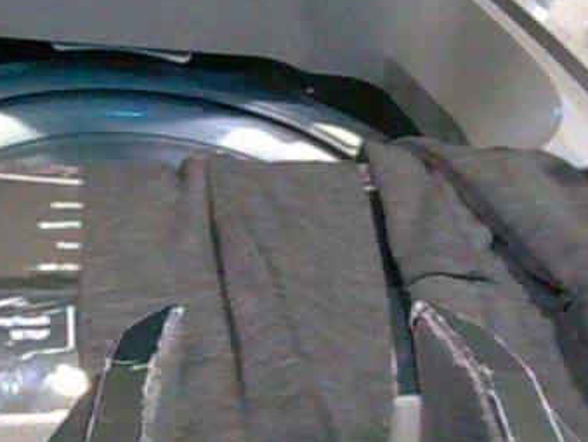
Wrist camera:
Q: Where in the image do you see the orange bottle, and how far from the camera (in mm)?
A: I can't spot any orange bottle.
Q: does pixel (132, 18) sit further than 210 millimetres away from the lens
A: yep
